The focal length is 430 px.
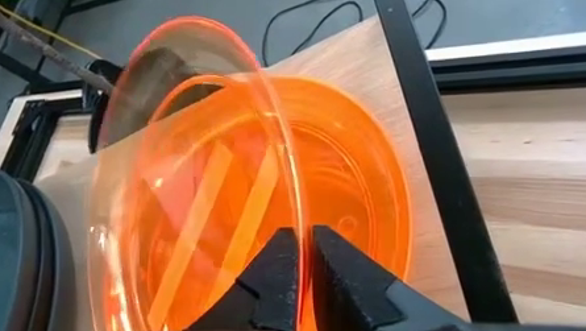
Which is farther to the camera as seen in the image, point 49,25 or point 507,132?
point 49,25

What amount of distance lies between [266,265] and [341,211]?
0.097 m

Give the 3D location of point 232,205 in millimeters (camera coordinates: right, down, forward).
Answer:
(-21, 14, 146)

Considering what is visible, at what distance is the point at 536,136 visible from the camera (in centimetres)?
29.7

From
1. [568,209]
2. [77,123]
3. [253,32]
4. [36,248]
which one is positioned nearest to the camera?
[36,248]

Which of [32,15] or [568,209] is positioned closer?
[568,209]

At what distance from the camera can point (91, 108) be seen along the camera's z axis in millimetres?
558

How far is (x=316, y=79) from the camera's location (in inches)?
8.19

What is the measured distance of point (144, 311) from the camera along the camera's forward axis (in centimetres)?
16.5

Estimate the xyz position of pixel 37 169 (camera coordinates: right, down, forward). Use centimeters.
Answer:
(-38.1, 0.6, 60.7)

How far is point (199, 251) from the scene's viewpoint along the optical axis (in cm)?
15.2

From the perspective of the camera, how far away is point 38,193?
9.49 inches

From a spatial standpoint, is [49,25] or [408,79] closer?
[408,79]

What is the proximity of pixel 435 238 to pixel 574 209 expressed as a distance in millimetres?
171

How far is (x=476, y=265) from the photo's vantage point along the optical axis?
11.7 cm

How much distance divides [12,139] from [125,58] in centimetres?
188.8

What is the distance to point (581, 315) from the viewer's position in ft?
0.812

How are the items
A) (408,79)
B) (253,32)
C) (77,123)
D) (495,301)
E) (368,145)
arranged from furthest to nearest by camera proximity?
(253,32)
(77,123)
(368,145)
(408,79)
(495,301)

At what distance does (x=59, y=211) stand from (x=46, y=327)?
101 millimetres

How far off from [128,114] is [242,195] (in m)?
0.073

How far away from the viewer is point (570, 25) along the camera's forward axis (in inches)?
49.32

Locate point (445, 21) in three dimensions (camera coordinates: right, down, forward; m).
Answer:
(0.505, -0.478, 1.461)

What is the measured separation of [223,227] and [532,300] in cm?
20.9
